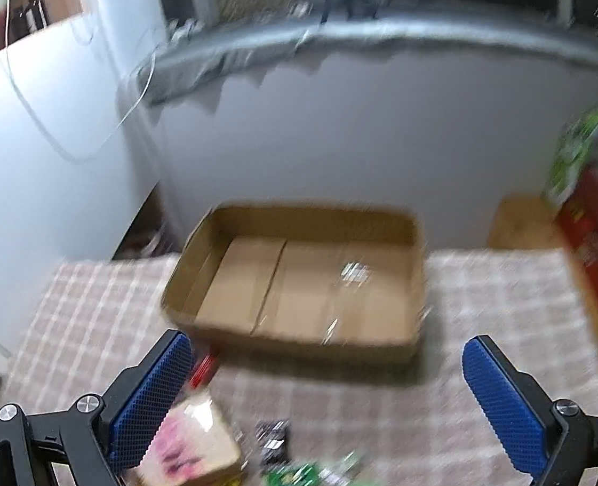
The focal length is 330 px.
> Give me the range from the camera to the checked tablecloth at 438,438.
233 mm
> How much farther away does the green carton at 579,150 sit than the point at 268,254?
132 mm
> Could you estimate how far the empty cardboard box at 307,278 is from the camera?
384 mm
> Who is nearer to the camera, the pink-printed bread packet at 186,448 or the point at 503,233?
the pink-printed bread packet at 186,448
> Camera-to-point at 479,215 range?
830 mm
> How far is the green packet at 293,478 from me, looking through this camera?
226 mm
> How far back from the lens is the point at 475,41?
510 mm
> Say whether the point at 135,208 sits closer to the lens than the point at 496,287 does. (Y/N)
N
